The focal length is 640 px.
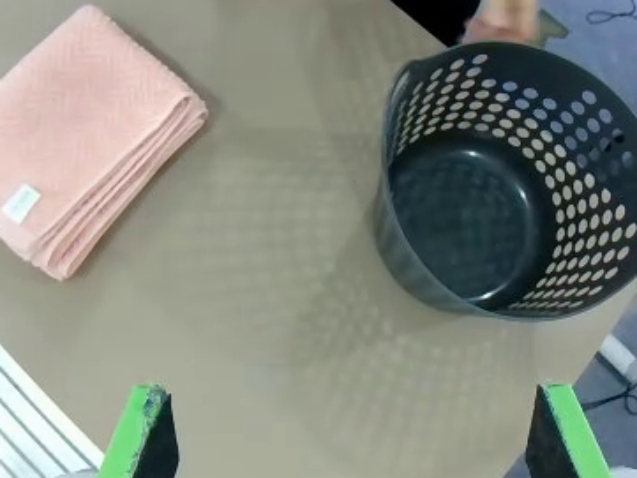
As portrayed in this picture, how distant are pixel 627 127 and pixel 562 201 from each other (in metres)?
0.130

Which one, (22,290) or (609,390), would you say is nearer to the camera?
(22,290)

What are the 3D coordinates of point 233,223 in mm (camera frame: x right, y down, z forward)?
(-90, -17, 670)

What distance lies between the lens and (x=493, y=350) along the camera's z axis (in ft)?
2.188

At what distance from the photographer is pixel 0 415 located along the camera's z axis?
73.7 cm

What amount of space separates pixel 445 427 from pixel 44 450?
19.55 inches

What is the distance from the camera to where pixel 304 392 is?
64.1cm

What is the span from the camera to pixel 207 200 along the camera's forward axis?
673mm

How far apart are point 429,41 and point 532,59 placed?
0.723ft

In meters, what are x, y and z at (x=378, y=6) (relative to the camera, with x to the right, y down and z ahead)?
(0.072, -0.284, 0.740)

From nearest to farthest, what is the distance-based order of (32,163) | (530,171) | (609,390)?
(32,163) < (530,171) < (609,390)

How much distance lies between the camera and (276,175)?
685 millimetres

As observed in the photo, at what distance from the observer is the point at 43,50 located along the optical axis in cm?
63.6

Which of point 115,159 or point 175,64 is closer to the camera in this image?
point 115,159

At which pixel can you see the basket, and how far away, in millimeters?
(526,179), 679 millimeters

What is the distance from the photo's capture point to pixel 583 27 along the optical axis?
184.3 cm

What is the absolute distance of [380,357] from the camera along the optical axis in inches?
25.79

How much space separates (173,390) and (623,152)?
49.8cm
